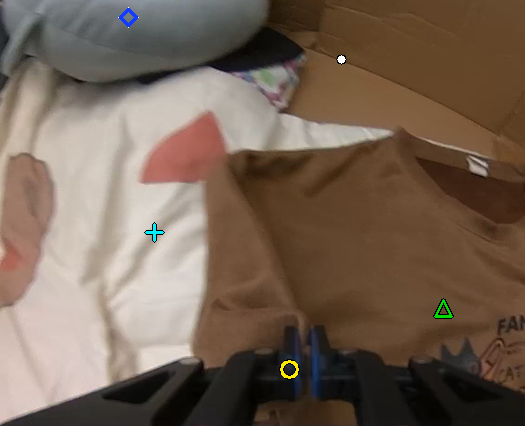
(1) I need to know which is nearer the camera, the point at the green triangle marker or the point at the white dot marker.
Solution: The point at the green triangle marker is closest.
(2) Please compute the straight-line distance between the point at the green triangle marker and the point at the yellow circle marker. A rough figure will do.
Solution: Approximately 23 centimetres.
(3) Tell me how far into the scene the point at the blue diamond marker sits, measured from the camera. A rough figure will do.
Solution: Estimated at 25 centimetres.
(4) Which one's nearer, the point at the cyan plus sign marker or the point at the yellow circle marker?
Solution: The closer one is the point at the yellow circle marker.
